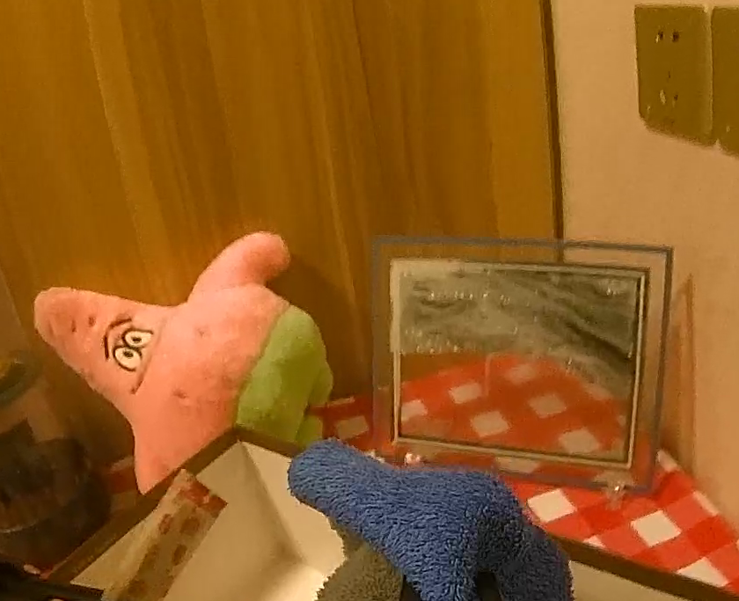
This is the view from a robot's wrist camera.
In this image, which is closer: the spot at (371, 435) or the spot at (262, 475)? spot at (262, 475)
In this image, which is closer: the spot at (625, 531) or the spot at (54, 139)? spot at (625, 531)
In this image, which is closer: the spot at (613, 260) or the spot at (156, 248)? spot at (613, 260)
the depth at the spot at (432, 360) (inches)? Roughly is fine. 19
